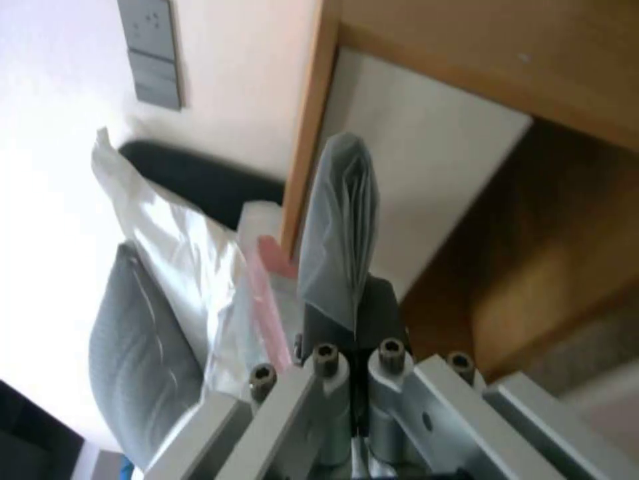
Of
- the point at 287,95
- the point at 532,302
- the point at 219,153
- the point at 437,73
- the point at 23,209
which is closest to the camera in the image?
the point at 437,73

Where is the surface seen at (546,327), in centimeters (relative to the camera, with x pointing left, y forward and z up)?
(-30.5, 43.5, -8.7)

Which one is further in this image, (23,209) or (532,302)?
(23,209)

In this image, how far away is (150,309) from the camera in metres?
0.666

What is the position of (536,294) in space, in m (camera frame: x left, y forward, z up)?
(-0.306, 0.458, -0.056)

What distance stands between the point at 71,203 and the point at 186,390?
59.0 cm

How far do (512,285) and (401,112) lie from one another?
0.370 m

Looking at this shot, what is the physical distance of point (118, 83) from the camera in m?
0.648

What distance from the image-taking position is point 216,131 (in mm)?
704

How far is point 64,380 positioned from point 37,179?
5.464 ft

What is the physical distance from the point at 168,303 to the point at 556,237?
0.707 meters

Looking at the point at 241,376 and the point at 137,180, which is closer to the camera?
the point at 241,376

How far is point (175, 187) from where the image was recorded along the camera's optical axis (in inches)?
29.14

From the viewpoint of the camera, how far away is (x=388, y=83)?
0.763 feet

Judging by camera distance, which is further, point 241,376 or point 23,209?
point 23,209

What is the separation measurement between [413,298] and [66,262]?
45.82 inches

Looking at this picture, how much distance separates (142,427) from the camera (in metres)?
0.605

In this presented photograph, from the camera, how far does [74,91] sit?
0.667 m

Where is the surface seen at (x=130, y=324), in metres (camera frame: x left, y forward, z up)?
(0.385, 0.648, -0.125)

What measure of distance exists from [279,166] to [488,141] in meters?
0.550

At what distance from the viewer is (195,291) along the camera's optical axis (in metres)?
0.678

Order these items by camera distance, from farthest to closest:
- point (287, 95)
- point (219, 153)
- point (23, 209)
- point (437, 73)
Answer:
point (23, 209) > point (219, 153) > point (287, 95) > point (437, 73)

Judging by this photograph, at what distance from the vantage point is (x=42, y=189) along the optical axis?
0.866m
